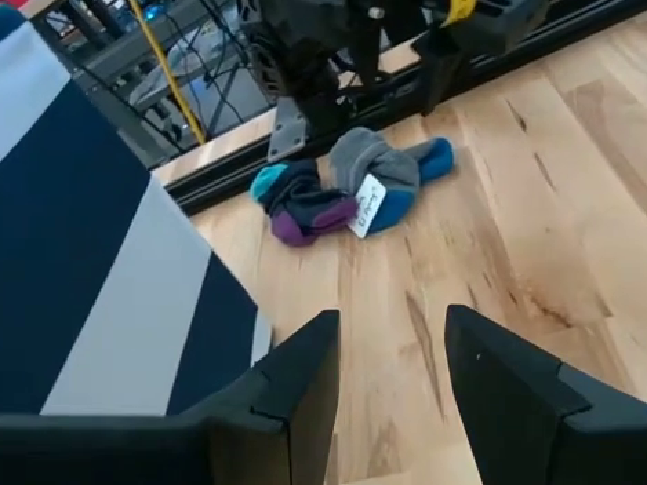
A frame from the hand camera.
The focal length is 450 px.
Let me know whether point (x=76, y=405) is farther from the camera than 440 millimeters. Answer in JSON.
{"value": false}
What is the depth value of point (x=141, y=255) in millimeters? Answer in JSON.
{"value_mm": 252}
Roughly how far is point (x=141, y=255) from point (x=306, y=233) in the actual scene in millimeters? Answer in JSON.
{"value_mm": 186}
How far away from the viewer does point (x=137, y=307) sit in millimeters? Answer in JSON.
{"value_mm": 236}
